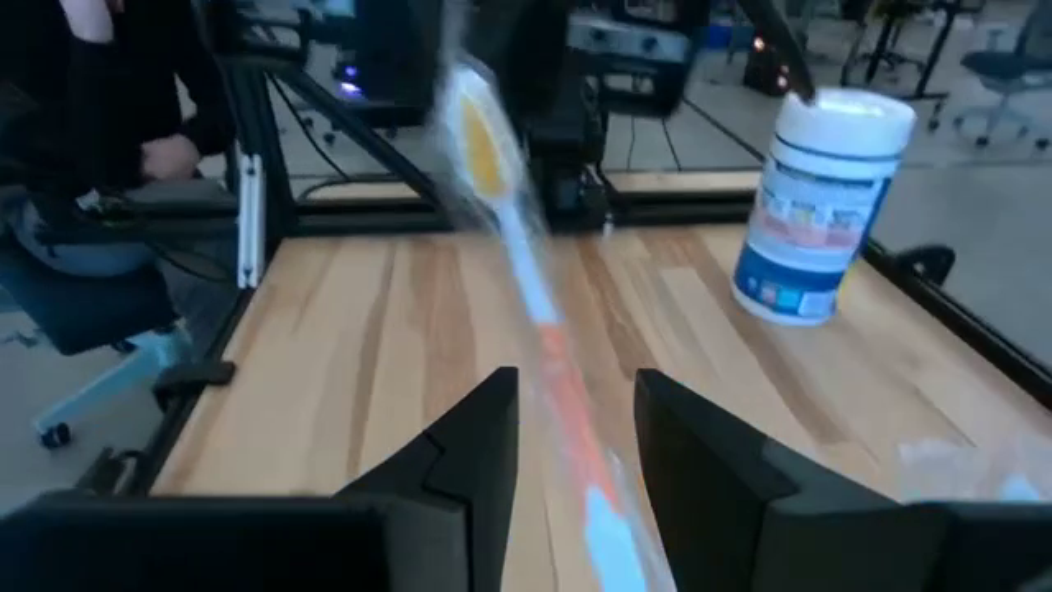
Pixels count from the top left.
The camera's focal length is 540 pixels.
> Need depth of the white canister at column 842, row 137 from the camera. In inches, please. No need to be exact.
18
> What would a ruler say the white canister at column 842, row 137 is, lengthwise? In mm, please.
225
